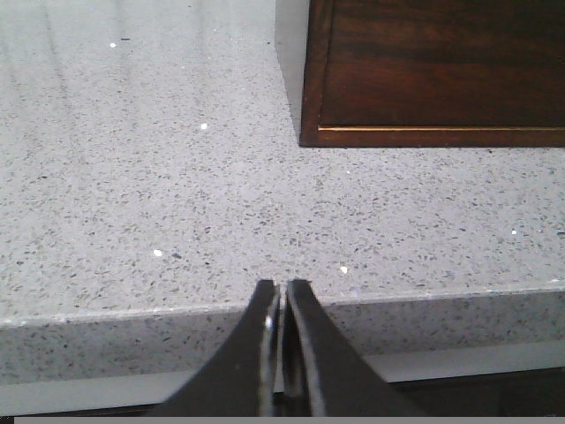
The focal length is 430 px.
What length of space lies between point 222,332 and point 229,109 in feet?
0.612

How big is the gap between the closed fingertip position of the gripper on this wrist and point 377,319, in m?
0.085

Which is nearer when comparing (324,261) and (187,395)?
(187,395)

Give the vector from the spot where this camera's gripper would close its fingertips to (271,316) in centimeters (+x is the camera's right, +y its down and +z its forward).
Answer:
(-0.2, -0.7, -2.2)

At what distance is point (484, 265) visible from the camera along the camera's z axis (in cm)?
20.0

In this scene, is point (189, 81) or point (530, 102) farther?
point (189, 81)

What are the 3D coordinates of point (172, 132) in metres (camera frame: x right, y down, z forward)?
(-0.074, -0.041, 0.292)

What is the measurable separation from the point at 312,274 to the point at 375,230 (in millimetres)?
45

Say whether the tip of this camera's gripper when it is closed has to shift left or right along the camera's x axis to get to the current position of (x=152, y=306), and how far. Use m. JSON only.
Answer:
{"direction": "left", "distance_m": 0.052}

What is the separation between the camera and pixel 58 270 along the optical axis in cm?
19.0

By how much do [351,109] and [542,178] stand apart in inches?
4.71

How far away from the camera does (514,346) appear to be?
0.205m

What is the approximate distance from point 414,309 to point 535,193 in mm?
116

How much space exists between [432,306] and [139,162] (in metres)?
0.179

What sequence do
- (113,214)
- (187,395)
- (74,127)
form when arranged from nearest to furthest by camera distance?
(187,395), (113,214), (74,127)

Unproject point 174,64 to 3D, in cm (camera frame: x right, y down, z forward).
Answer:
(-9.9, -11.8, 39.7)

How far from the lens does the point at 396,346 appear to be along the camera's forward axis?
0.645 ft

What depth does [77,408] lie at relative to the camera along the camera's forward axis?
19.6 cm

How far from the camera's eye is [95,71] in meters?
0.373

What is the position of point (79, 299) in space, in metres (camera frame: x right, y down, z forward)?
(-0.082, 0.042, 0.177)

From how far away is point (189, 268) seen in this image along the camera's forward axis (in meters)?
0.193

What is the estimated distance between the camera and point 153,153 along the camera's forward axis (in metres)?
0.269

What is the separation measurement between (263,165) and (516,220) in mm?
141

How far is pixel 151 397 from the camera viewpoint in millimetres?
198

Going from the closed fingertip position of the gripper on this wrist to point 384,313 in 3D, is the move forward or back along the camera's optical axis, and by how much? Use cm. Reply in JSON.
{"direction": "forward", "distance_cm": 7.0}

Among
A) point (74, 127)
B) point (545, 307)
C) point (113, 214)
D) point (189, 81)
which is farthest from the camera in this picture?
point (189, 81)
